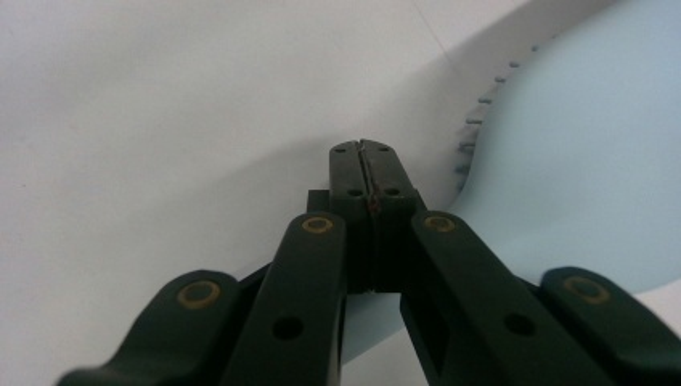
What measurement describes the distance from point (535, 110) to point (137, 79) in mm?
115

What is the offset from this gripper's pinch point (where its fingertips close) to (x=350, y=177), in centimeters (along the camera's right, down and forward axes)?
(-0.2, 0.1, -2.0)

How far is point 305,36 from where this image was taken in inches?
4.40

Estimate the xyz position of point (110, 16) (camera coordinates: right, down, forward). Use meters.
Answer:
(-0.071, -0.055, 0.107)

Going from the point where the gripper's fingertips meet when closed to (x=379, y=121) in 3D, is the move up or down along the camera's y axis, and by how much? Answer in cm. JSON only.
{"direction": "up", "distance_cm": 1.9}

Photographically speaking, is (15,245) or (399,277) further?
(15,245)

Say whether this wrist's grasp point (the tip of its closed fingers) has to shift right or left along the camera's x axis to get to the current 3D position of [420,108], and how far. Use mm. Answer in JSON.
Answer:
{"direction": "right", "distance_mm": 22}

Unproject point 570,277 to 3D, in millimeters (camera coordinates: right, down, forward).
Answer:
(41, 15, 62)

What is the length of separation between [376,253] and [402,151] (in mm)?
46

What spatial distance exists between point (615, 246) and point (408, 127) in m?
0.07

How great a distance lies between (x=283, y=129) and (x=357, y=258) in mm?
52

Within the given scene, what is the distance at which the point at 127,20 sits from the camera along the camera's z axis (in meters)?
0.11

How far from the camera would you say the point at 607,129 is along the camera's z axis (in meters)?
0.09

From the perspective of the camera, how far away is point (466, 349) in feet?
0.18

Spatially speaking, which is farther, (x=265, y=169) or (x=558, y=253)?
(x=265, y=169)

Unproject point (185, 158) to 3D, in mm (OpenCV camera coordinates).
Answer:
(-50, -11, 112)

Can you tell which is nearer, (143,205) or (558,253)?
(558,253)

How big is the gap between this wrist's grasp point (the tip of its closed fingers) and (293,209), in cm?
2.4

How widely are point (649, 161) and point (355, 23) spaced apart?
0.09m

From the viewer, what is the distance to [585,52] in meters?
0.08

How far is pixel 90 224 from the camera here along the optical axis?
11.1 cm

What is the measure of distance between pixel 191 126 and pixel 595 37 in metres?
0.11

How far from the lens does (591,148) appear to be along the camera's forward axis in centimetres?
8.6

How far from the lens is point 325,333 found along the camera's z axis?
5.0 cm

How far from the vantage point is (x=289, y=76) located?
0.11 m
